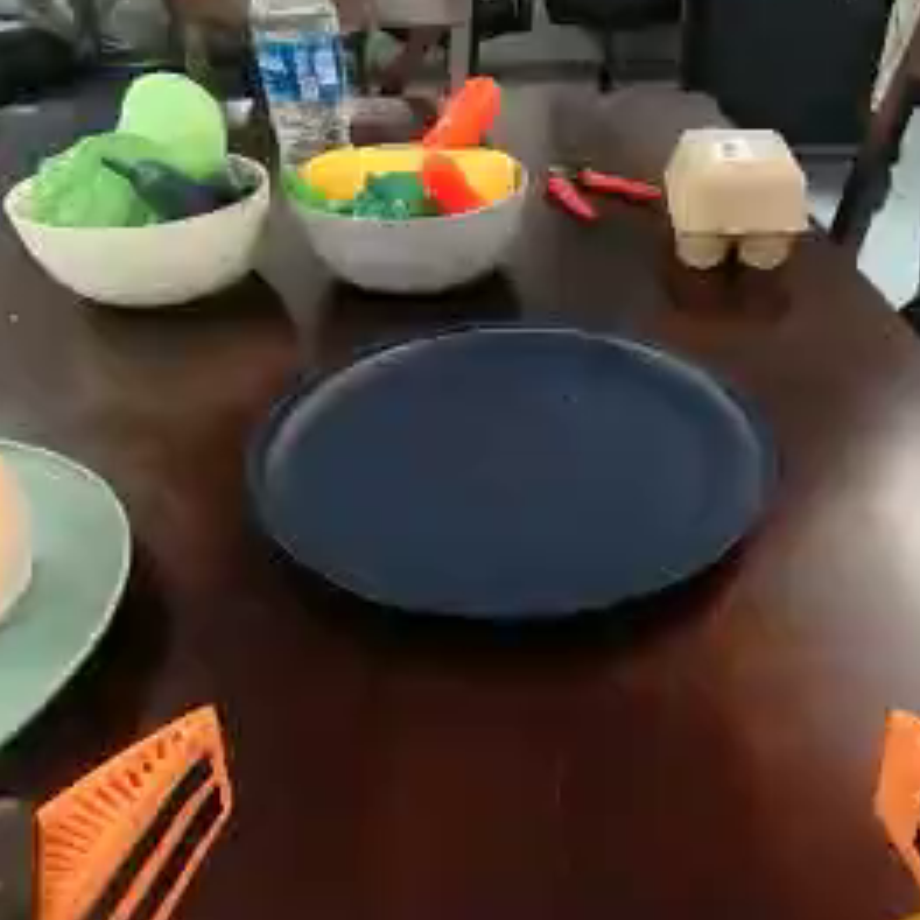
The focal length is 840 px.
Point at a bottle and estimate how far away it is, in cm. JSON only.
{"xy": [302, 50], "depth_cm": 59.7}
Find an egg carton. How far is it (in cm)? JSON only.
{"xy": [739, 194], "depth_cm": 58.5}
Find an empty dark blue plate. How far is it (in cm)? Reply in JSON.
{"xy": [515, 473], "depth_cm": 41.3}
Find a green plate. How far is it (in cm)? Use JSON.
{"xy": [33, 704], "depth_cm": 28.8}
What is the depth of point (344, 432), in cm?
42.9
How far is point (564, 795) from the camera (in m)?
0.28
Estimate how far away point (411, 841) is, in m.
0.27
